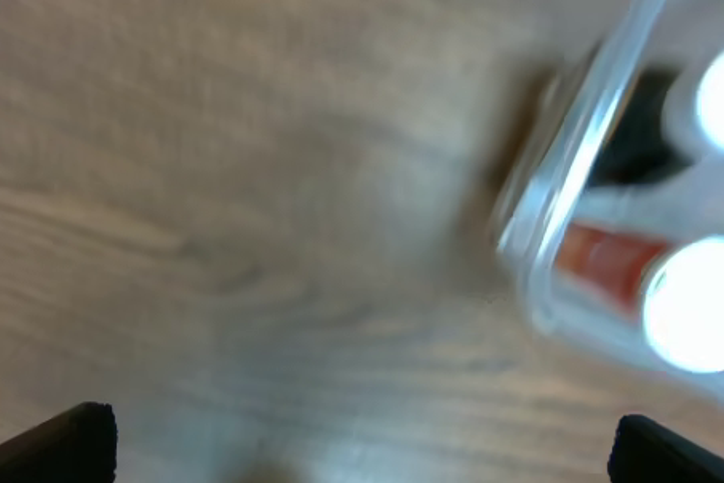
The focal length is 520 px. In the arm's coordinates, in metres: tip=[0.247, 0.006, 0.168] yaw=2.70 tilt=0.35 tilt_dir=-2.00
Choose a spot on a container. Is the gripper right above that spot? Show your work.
Container: pixel (638, 168)
Going straight down, the gripper lands at: (360, 281)
Gap right in the image ≈ 0.103 m
Gap up in the image ≈ 0.055 m
Image right, in the arm's axes = (cos(yaw), sin(yaw)) = (cos(2.70), sin(2.70)) = (-0.904, 0.427)
Image up, in the arm's axes = (-sin(yaw), cos(yaw)) = (-0.427, -0.904)
Move = gap right · image right + gap up · image up = 0.103 · (-0.904, 0.427) + 0.055 · (-0.427, -0.904) = (-0.117, -0.006) m
Goal = tip + move = (0.247, 0.006) + (-0.117, -0.006) = (0.130, 0.000) m
Length of the move = √((-0.117)² + (-0.006)²) = 0.117 m
Lined up (within 0.02 m)? 0.117 ≥ 0.02, so no
